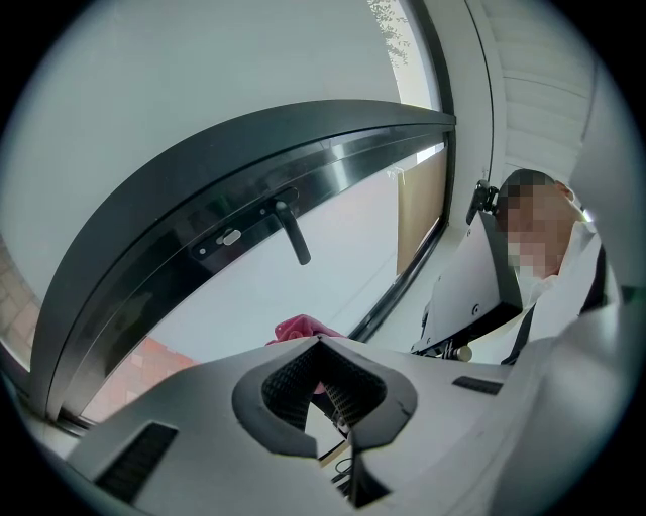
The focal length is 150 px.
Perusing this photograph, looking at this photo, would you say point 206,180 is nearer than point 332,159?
Yes

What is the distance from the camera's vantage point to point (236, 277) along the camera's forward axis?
27.6cm

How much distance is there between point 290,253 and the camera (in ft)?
1.101

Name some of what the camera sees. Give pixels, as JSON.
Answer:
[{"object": "pink cloth", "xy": [302, 328]}]

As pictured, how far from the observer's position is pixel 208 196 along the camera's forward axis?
16.0cm

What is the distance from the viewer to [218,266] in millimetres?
222

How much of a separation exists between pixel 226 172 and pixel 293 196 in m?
0.112

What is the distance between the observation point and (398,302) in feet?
2.667

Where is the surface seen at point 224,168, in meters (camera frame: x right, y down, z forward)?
(-0.122, -0.109, 0.157)

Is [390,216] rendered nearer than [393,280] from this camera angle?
Yes

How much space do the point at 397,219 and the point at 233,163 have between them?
2.009 feet

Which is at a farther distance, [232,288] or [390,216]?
[390,216]

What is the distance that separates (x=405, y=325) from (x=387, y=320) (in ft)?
0.354

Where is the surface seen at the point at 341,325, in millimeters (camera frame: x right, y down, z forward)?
(83, 298, 613)

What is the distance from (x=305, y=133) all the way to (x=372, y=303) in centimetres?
74.4

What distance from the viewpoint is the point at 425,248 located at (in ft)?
3.143

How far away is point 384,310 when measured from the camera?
0.755m

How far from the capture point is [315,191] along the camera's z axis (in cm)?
27.3
